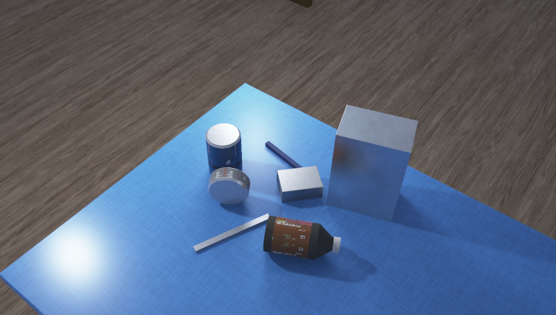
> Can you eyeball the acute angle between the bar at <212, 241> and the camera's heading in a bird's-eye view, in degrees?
59
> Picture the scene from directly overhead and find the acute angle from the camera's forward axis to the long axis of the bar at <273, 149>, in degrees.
44
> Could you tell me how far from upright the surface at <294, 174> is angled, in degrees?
90
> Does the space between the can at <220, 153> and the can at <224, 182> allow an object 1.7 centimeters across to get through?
Yes
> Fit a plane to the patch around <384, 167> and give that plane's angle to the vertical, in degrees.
0
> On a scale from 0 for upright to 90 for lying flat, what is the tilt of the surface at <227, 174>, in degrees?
89
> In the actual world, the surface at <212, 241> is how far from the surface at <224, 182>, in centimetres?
11.7
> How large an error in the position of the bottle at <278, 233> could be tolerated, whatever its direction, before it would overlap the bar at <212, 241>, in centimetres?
2.7
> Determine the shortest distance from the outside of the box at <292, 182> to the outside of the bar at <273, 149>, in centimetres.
1.3
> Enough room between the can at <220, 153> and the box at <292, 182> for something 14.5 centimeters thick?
No
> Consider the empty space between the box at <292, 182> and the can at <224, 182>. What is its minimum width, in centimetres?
6.2
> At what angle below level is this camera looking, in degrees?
47
